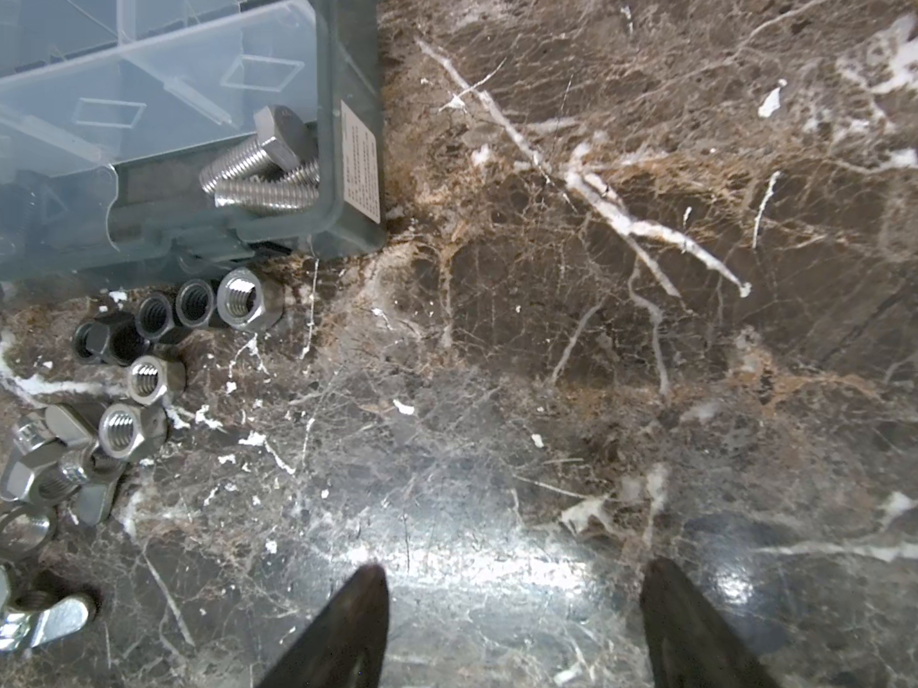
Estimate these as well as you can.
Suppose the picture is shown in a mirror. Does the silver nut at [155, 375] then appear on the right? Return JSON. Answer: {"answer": "yes"}
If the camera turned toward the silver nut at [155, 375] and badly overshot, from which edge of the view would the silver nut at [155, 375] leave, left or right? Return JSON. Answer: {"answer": "right"}
